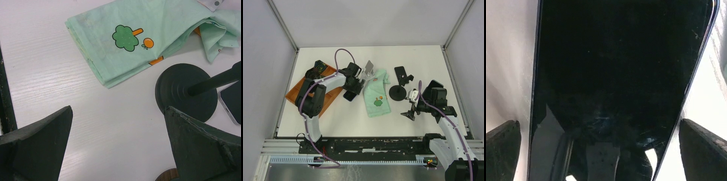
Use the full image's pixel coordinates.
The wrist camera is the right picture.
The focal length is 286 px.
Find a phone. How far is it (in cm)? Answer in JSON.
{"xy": [618, 88], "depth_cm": 13.1}
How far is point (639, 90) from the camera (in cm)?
13.1
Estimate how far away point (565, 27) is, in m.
0.118
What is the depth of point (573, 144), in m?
0.147
